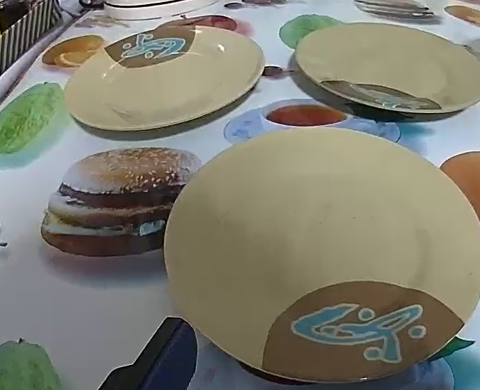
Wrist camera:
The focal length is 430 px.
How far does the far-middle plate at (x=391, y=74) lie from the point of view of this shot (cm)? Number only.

30.2

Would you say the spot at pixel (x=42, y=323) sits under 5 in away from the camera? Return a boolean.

false

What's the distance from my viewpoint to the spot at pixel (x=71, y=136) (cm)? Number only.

28.5

